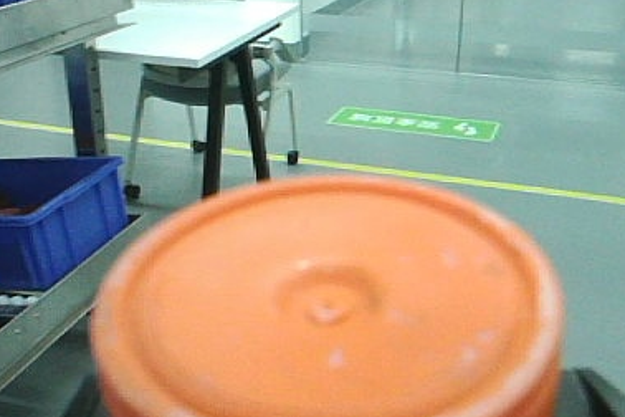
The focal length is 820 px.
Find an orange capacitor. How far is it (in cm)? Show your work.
Pixel: (324, 396)
Edges: (106, 401), (554, 401)
Span in pixels = 554 − 106 = 448 px
Actual span ≈ 4.1 cm
Distance = focal length × actual span ÷ span in pixels = 820 × 4.1 ÷ 448 = 7.5 cm
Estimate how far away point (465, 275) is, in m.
0.08
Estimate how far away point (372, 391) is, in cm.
7.1
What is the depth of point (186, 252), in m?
0.09
